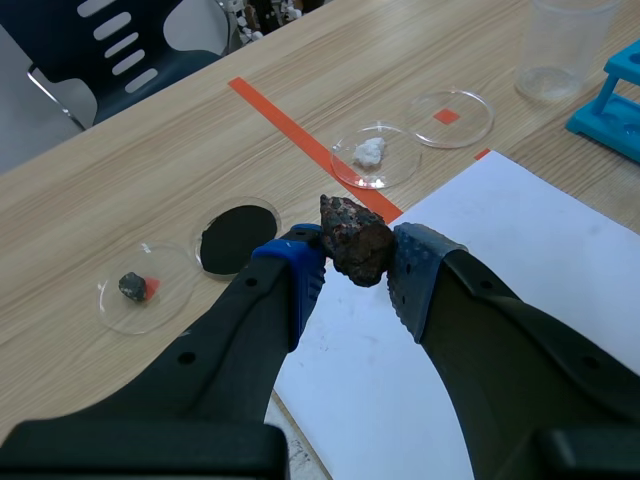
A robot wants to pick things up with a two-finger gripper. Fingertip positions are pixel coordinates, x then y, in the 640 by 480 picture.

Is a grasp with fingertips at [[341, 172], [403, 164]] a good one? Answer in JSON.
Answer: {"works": false, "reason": "slips"}

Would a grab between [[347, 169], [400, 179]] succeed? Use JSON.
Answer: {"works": false, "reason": "misses"}

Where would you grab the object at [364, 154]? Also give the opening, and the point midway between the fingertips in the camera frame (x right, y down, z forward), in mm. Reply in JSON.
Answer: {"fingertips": [[338, 160], [398, 153]], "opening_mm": 61, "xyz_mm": [46, -93, 404]}

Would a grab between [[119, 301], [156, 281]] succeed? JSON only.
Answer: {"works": true}

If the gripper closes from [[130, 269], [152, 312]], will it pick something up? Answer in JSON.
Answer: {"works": true}

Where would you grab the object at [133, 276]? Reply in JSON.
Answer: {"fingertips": [[120, 308], [156, 274]]}

